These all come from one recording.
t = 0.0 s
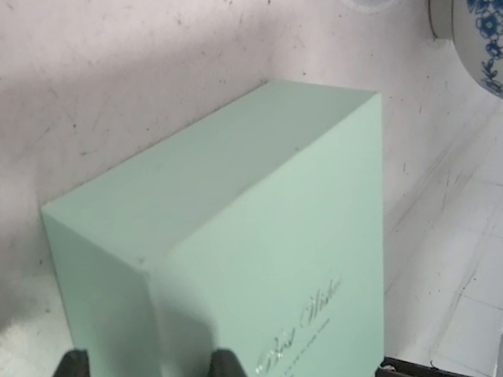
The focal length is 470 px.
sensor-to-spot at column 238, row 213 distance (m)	0.098
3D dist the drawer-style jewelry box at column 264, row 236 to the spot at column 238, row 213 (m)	0.011
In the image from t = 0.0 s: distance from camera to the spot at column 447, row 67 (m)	0.318
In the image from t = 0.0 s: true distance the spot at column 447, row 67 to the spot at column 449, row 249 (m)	0.139
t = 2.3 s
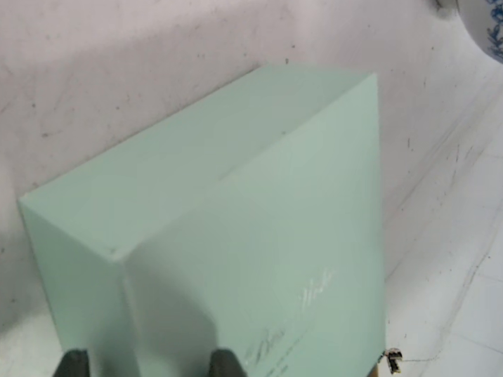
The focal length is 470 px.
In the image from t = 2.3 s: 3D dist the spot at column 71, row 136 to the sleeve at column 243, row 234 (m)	0.042
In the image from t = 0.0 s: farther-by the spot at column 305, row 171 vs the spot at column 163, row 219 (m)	0.023
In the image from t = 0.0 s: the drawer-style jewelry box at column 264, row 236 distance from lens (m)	0.107
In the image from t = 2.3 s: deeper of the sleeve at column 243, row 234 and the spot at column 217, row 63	spot at column 217, row 63
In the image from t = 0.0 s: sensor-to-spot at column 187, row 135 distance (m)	0.126
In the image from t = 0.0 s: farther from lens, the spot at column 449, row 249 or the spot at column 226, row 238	spot at column 449, row 249
